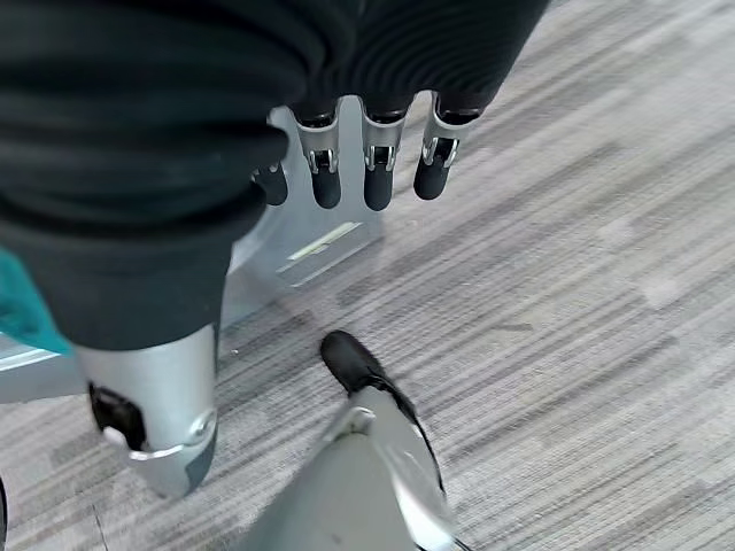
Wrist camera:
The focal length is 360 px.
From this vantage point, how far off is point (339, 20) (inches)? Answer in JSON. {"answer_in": 2.5}
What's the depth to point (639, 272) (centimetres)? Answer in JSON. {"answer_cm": 50.9}
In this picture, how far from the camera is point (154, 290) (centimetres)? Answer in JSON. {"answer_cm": 6.5}
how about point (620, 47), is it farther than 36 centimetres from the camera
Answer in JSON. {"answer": true}
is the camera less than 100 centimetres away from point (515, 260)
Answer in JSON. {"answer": true}
